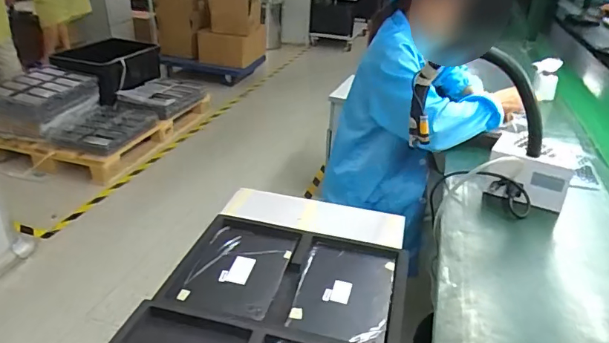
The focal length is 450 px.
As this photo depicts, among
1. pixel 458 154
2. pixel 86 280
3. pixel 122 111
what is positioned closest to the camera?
pixel 458 154

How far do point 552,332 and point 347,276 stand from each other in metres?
0.364

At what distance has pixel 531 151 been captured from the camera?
35.07 inches

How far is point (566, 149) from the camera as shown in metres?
0.921

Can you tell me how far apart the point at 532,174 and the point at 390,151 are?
45.7 cm

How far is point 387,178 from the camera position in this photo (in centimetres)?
132.5

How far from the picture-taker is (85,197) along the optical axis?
205.8 centimetres

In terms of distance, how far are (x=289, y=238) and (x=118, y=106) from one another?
5.890 feet

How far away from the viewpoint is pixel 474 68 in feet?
4.715

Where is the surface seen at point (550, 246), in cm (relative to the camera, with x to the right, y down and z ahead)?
(44.7, 13.7, 81.8)

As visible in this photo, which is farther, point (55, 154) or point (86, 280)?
point (55, 154)

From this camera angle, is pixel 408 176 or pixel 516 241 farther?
pixel 408 176

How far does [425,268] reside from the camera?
4.609 ft

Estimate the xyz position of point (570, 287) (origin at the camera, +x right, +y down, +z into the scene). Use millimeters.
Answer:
(423, 185, 718)

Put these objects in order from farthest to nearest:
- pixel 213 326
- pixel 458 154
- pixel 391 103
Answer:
pixel 391 103 → pixel 458 154 → pixel 213 326

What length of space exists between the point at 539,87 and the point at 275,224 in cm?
103.5

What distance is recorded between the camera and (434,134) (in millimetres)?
1114

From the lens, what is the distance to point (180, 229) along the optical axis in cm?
183.3

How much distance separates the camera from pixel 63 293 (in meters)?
1.539

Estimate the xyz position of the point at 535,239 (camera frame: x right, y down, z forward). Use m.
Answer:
(0.428, 0.126, 0.835)

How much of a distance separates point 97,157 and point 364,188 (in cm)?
131.4

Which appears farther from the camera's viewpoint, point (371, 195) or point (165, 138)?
point (165, 138)

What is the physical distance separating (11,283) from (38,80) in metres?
1.035
